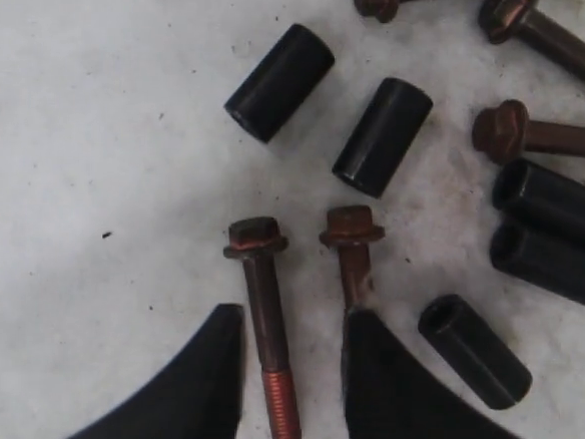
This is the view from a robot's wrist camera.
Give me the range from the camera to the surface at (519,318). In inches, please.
about 6.6 inches
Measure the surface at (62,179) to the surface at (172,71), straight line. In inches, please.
about 1.9 inches
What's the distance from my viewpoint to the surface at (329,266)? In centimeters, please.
about 16.0 centimeters
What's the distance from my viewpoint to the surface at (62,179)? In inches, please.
about 5.9 inches
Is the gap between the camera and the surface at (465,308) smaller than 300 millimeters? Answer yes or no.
yes
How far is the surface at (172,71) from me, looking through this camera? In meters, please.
about 0.150 meters
